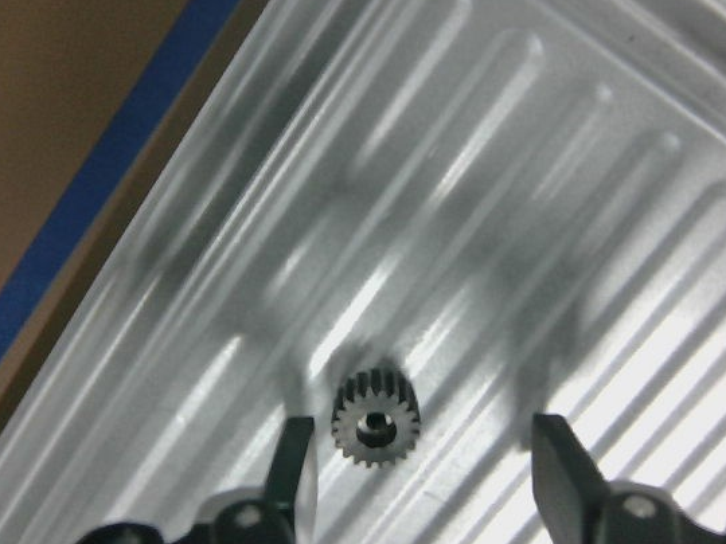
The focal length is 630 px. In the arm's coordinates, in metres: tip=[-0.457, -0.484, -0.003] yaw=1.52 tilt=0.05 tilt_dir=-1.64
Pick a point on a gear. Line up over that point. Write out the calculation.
Gear: at (375, 415)
Going straight down, the gripper lands at: (422, 449)
Error right in the picture ~ -0.012 m
Error up in the picture ~ 0.012 m
Picture right, in the arm's axes = (cos(yaw), sin(yaw)) = (cos(1.52), sin(1.52)) = (0.051, 0.999)
Picture up, in the arm's axes = (-sin(yaw), cos(yaw)) = (-0.999, 0.051)
Move = error right * picture right + error up * picture up = -0.012 * (0.051, 0.999) + 0.012 * (-0.999, 0.051) = (-0.013, -0.011) m
Goal = tip + move = (-0.457, -0.484) + (-0.013, -0.011) = (-0.470, -0.495) m
Length of the move = sqrt((-0.013)**2 + (-0.011)**2) = 0.017 m
Lined up already (within 0.02 m)? 0.017 < 0.02, so yes
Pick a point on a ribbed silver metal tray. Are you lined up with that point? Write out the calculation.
Ribbed silver metal tray: at (491, 157)
Going straight down, the gripper lands at: (422, 449)
Error right in the picture ~ 0.017 m
Error up in the picture ~ 0.074 m
Picture right, in the arm's axes = (cos(yaw), sin(yaw)) = (cos(1.52), sin(1.52)) = (0.051, 0.999)
Picture up, in the arm's axes = (-sin(yaw), cos(yaw)) = (-0.999, 0.051)
Move = error right * picture right + error up * picture up = 0.017 * (0.051, 0.999) + 0.074 * (-0.999, 0.051) = (-0.073, 0.021) m
Goal = tip + move = (-0.457, -0.484) + (-0.073, 0.021) = (-0.530, -0.463) m
Length of the move = sqrt((-0.073)**2 + 0.021**2) = 0.076 m
Lined up (within 0.02 m)? 0.076 >= 0.02, so no
